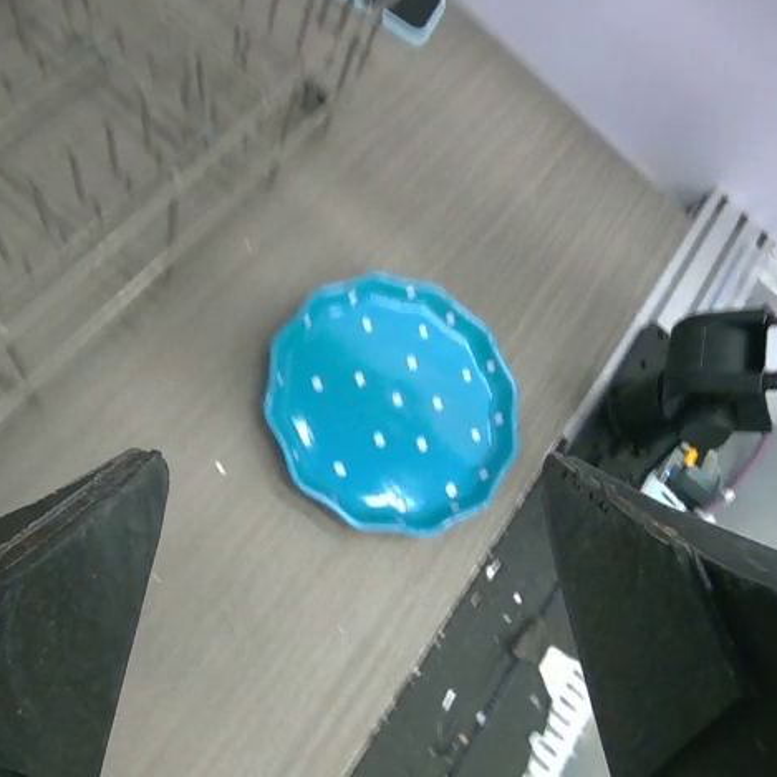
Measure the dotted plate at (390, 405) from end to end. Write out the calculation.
Actual size ≈ 19.1 cm
Endpoints: (381, 530), (403, 279)
Apparent size = √((403 − 381)² + (530 − 279)²) = 252 px
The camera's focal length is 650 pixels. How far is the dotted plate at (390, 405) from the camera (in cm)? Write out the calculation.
Distance from the camera = focal length × actual size ÷ apparent size = 650 × 19.1 ÷ 252 = 49.3 cm
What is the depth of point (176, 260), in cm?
47.1
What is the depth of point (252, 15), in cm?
56.2
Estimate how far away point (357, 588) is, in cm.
44.4
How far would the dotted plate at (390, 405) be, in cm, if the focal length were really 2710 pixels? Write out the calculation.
Distance from the camera = focal length × actual size ÷ apparent size = 2710 × 19.1 ÷ 252 = 205.4 cm
